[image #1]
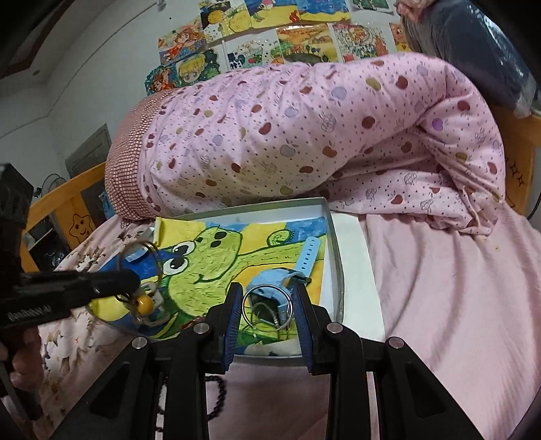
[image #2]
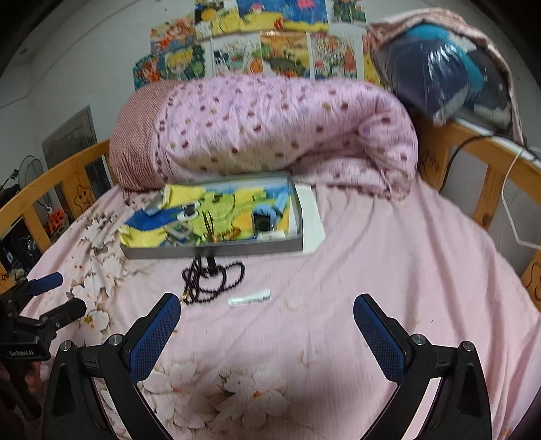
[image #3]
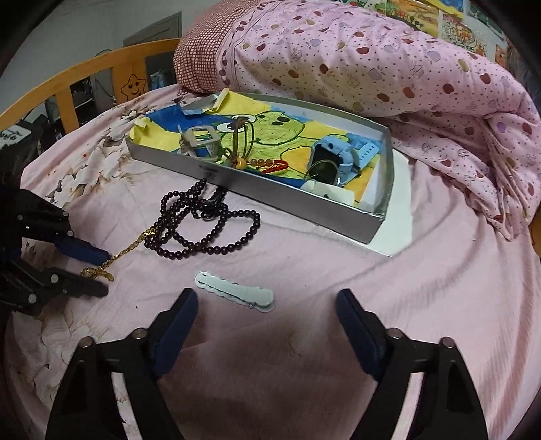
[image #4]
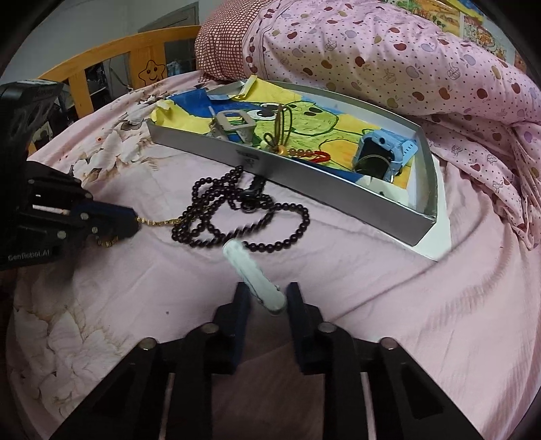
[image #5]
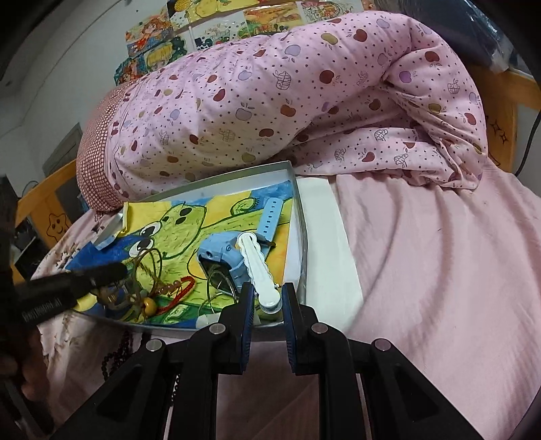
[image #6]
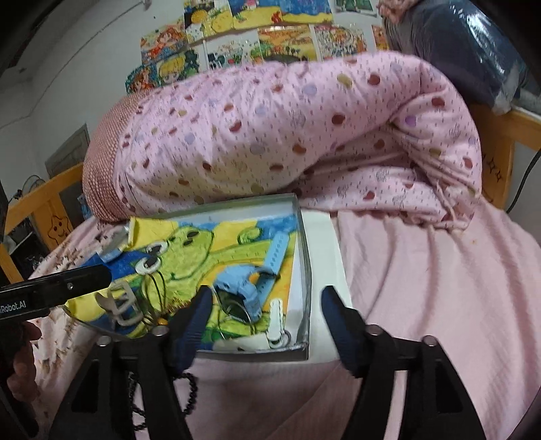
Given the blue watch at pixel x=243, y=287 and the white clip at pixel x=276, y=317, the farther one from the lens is the white clip.
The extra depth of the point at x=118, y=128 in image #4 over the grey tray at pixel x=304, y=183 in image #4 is 8.4 centimeters.
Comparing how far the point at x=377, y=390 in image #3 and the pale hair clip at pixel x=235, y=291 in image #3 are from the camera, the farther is the pale hair clip at pixel x=235, y=291 in image #3.
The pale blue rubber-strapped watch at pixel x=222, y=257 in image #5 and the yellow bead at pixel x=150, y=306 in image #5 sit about 9.6 centimeters from each other.
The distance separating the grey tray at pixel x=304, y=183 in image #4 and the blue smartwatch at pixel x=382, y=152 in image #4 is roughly 7.3 centimeters.
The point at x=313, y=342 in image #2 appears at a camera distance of 20.5 centimeters.
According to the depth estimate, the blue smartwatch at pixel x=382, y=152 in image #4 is 14.4 centimeters from the camera.
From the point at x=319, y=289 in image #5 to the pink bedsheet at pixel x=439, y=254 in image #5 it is 11.3 centimeters.
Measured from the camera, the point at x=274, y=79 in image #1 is 28.9 centimeters away.
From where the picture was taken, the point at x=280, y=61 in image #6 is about 72.7 centimeters away.
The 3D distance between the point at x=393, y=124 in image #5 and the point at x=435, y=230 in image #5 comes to 18.5 centimeters.
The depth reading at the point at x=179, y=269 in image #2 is 32.1 centimeters.
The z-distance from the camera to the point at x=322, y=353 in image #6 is 14.6 centimeters.
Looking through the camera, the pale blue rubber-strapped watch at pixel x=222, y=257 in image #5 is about 14.1 centimeters away.
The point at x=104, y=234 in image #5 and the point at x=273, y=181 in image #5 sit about 32.6 centimeters from each other.
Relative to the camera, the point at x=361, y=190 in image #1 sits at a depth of 31.5 centimeters.
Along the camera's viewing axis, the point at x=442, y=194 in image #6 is 20.8 centimeters out.
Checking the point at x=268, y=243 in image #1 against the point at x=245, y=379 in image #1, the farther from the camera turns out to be the point at x=268, y=243 in image #1.
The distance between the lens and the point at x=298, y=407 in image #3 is 8.6 centimeters.
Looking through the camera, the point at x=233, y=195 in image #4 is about 17.1 centimeters away.
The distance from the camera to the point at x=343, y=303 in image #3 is 10.5 centimeters.
